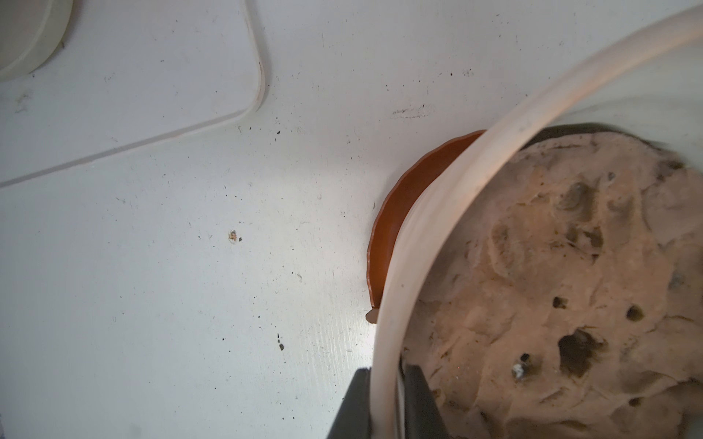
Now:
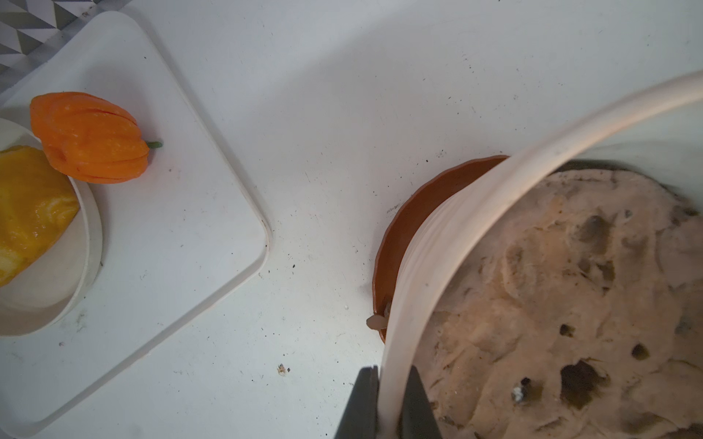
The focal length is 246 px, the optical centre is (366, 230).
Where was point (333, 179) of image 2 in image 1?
[350, 51]
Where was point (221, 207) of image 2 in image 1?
[219, 34]
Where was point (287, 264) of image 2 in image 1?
[273, 126]
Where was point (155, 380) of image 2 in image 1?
[94, 197]
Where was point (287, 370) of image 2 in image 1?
[238, 234]
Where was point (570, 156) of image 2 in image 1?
moved
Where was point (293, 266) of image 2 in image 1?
[278, 129]
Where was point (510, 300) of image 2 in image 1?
moved
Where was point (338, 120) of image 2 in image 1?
out of view
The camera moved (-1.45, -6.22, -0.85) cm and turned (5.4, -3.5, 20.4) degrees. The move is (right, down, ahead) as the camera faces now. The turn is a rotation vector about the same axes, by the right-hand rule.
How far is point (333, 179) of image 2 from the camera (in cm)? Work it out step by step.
In image 1: (350, 51)
Lens distortion: small, but non-square pixels can throw off triangulation
Estimated depth: about 21.8 cm
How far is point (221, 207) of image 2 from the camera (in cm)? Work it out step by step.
In image 1: (219, 34)
Lens distortion: small, but non-square pixels can throw off triangulation
Estimated depth: about 23.2 cm
